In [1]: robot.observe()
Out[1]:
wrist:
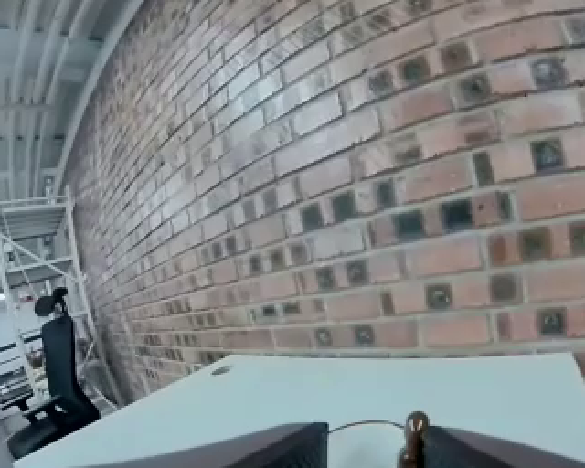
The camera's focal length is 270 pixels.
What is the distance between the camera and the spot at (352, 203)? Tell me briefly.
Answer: Roughly 47.8 centimetres from the viewpoint.
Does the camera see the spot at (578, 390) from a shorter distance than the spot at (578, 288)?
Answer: yes
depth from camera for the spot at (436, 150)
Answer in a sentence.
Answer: I'd estimate 37.6 centimetres.
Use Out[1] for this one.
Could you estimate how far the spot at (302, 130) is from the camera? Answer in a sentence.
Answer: The depth is 54.4 centimetres.
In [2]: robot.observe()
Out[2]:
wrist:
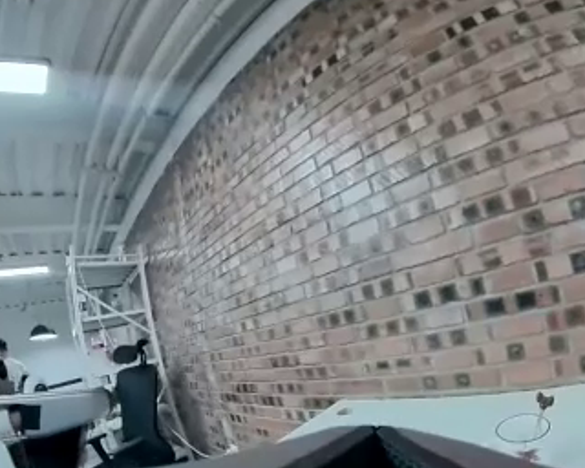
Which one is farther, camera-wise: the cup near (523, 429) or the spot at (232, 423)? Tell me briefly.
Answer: The spot at (232, 423).
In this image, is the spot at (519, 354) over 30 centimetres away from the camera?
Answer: yes
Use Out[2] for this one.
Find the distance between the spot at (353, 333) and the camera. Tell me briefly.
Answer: Close to 82.1 centimetres.
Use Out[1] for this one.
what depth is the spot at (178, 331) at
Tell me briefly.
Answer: Somewhere near 98.2 centimetres.
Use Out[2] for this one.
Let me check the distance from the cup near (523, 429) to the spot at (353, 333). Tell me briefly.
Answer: Around 60.9 centimetres, point to point.
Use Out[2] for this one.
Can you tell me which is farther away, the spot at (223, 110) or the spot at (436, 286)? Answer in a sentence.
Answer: I'd go with the spot at (223, 110).
